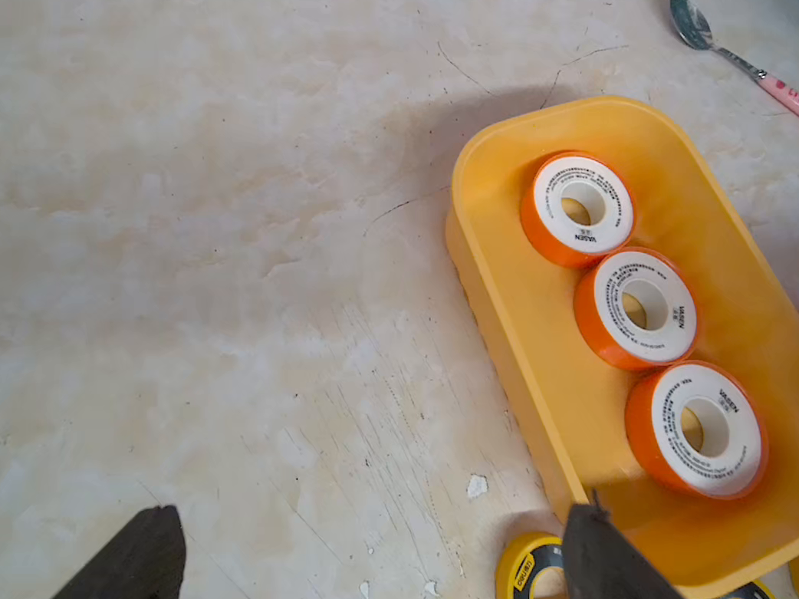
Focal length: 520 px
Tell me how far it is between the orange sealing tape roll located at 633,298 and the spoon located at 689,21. 9.6 inches
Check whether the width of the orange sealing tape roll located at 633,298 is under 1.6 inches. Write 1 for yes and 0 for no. 0
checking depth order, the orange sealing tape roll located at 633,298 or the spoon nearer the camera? That's the orange sealing tape roll.
